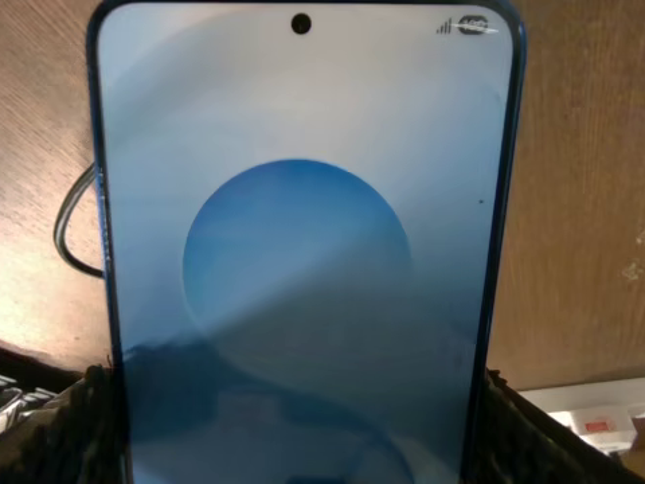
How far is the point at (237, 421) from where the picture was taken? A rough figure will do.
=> 0.09 m
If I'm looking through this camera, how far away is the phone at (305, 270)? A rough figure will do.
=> 0.08 m
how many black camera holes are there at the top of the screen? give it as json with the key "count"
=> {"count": 1}
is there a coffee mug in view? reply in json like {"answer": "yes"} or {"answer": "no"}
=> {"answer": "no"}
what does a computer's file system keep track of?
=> where files are stored on a drive
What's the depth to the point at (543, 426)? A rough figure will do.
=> 0.07 m
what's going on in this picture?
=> a smartphone with a blue circle on its lit screen is held up close over a brown wood-grain surface, with a dark cable looping out on the left.
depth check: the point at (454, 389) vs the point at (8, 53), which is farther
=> The point at (8, 53)
